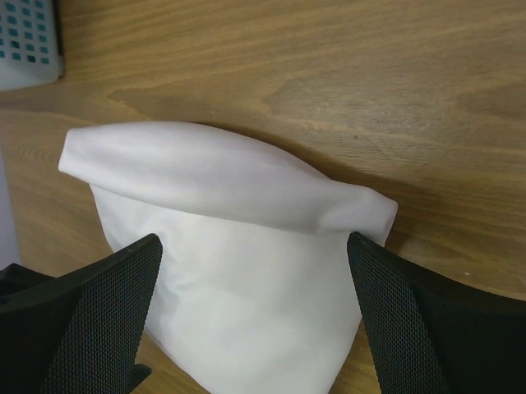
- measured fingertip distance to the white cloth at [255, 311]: 0.076m
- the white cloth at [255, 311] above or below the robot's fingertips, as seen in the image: below
